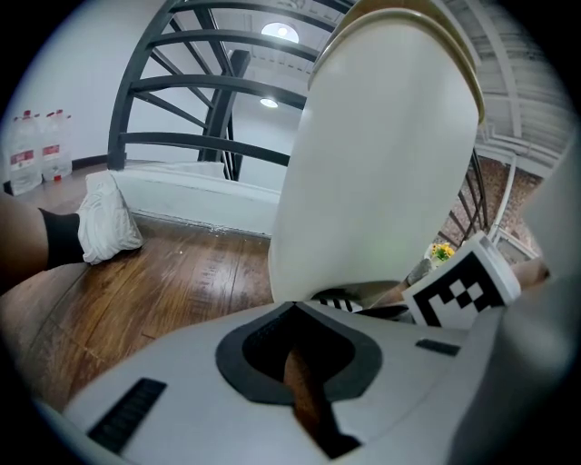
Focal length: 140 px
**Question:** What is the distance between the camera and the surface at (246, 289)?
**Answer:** 200 mm

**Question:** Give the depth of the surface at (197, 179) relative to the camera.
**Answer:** 369 mm

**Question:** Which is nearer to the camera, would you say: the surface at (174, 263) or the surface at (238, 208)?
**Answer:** the surface at (174, 263)

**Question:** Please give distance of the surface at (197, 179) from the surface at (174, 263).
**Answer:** 308 mm

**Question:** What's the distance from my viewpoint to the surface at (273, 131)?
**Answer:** 3028 mm

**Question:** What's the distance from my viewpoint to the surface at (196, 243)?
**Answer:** 252 mm

